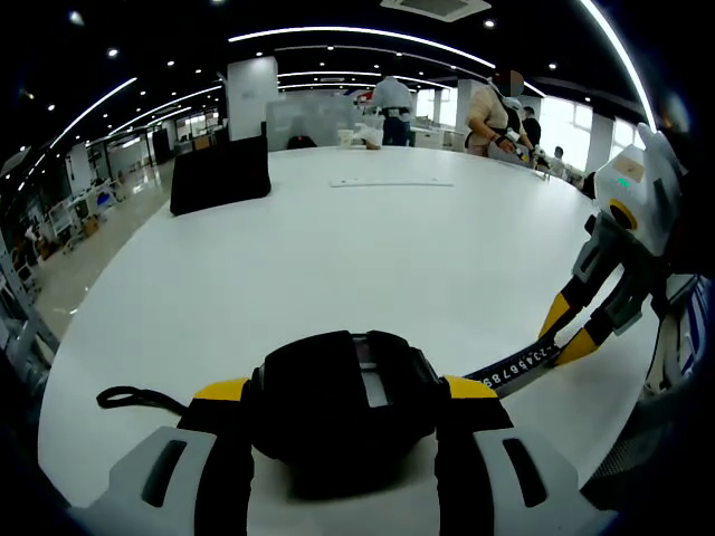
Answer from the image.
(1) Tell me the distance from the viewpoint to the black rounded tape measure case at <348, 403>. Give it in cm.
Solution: 6.7 centimeters
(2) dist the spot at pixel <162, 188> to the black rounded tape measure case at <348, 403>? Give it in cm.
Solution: 454.5 centimeters
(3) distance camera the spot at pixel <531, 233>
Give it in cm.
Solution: 34.6 centimeters
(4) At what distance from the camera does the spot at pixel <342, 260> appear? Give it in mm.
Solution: 265 millimeters
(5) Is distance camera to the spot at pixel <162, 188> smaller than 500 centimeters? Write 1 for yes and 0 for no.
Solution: 1
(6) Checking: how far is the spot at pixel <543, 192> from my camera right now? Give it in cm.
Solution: 63.0 centimeters
